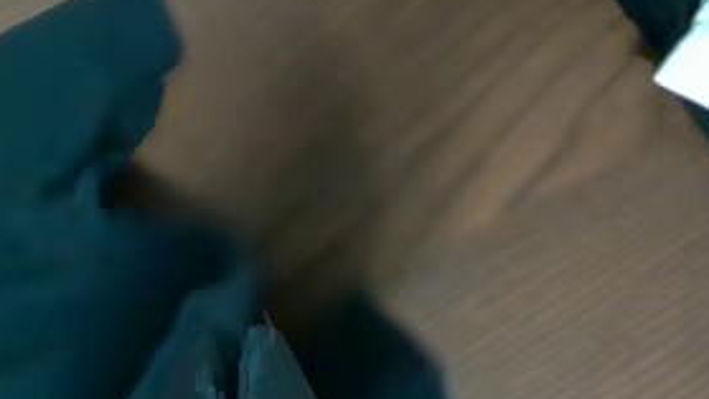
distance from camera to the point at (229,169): 15.7 in
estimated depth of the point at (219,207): 15.6 in
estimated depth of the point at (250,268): 15.3 in
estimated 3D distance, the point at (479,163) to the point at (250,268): 4.5 in
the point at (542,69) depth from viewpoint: 15.4 in
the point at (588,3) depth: 15.5 in
